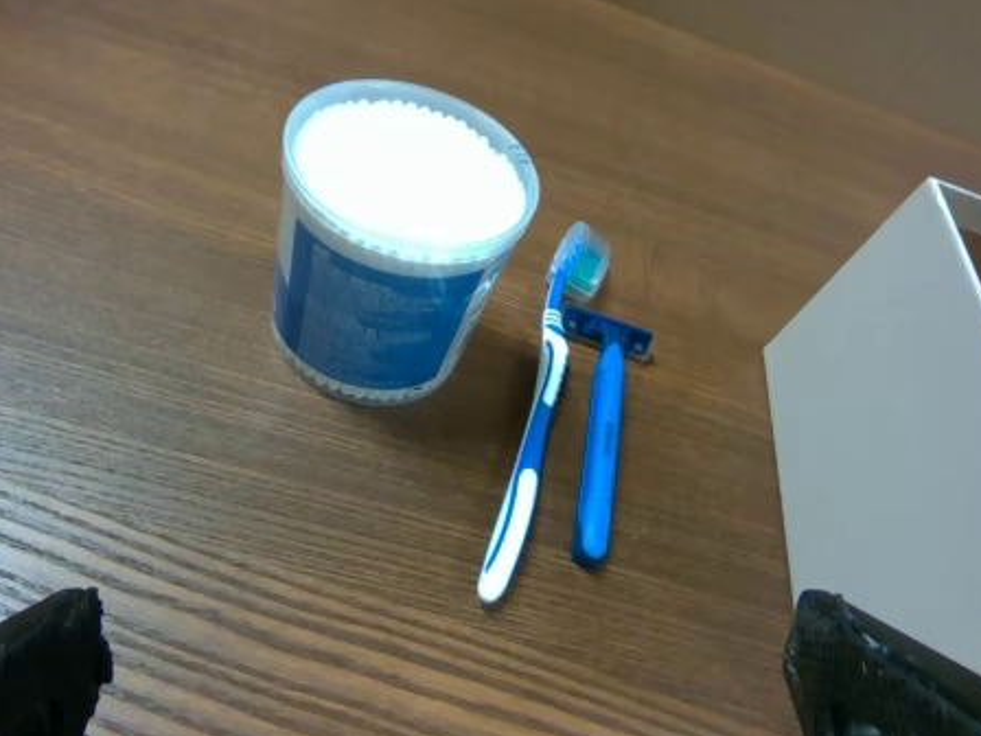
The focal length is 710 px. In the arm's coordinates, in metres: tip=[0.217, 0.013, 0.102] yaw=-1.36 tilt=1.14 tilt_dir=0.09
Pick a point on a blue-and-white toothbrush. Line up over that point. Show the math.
Blue-and-white toothbrush: pixel (583, 253)
Spot straight below the gripper: below the image
Error right in the image ~ 0.094 m
Error up in the image ~ 0.220 m
Image right, in the arm's axes = (cos(yaw), sin(yaw)) = (cos(-1.36), sin(-1.36)) = (0.209, -0.978)
Image up, in the arm's axes = (-sin(yaw), cos(yaw)) = (0.978, 0.209)
Move = error right * image right + error up * image up = 0.094 * (0.209, -0.978) + 0.220 * (0.978, 0.209) = (0.235, -0.046) m
Target = tip + move = (0.217, 0.013) + (0.235, -0.046) = (0.452, -0.033) m
Length of the move = sqrt(0.235**2 + (-0.046)**2) = 0.239 m
Lined up already (within 0.02 m)? 0.239 >= 0.02, so no
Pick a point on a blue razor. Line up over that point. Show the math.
Blue razor: pixel (627, 340)
Spot straight below the gripper: below the image
Error right in the image ~ 0.110 m
Error up in the image ~ 0.170 m
Image right, in the arm's axes = (cos(yaw), sin(yaw)) = (cos(-1.36), sin(-1.36)) = (0.209, -0.978)
Image up, in the arm's axes = (-sin(yaw), cos(yaw)) = (0.978, 0.209)
Move = error right * image right + error up * image up = 0.110 * (0.209, -0.978) + 0.170 * (0.978, 0.209) = (0.189, -0.072) m
Target = tip + move = (0.217, 0.013) + (0.189, -0.072) = (0.406, -0.059) m
Length of the move = sqrt(0.189**2 + (-0.072)**2) = 0.202 m
Lined up already (within 0.02 m)? 0.202 >= 0.02, so no
